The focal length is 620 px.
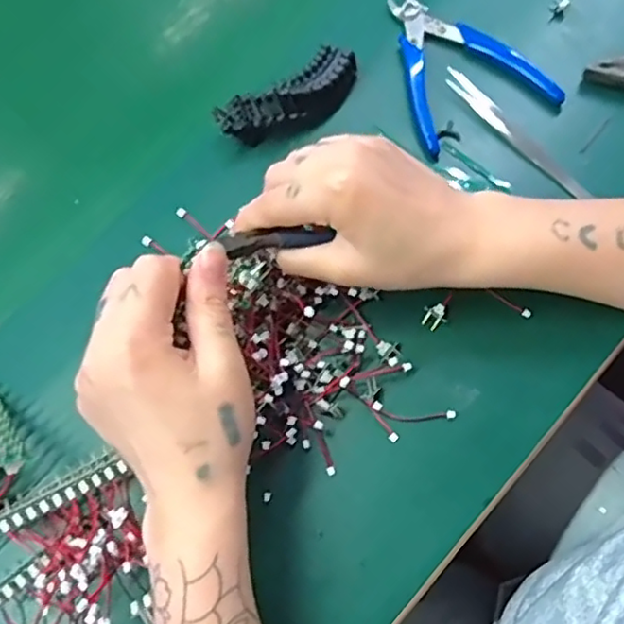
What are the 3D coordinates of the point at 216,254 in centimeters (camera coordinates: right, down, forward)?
(-4.3, -2.6, 31.5)

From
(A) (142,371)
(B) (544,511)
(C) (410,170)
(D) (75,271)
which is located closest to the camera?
(A) (142,371)

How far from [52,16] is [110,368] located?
688 millimetres

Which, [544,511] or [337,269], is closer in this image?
[337,269]

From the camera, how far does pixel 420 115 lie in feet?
1.349

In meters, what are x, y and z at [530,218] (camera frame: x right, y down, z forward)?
(0.118, -0.050, 0.323)

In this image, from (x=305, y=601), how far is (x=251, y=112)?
0.297 meters

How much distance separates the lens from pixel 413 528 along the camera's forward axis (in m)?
0.342

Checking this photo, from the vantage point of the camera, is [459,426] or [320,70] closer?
[459,426]

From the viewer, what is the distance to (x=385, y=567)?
33.7cm

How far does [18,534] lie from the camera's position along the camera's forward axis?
1.154 ft

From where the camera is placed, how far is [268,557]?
341mm

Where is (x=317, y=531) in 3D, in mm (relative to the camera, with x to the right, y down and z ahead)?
(4, 126, 344)

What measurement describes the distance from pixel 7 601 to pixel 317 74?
1.161 ft

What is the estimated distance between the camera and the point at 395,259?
319 millimetres

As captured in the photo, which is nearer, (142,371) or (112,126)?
(142,371)

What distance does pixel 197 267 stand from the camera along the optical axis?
31.2 centimetres

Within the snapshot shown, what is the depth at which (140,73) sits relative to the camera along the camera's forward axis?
92.3cm

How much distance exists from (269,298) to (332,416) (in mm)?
78

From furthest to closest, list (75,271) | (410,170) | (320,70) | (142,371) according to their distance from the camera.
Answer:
(75,271) > (320,70) > (410,170) > (142,371)

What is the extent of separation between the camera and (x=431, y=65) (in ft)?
1.398

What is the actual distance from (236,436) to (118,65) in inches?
29.36
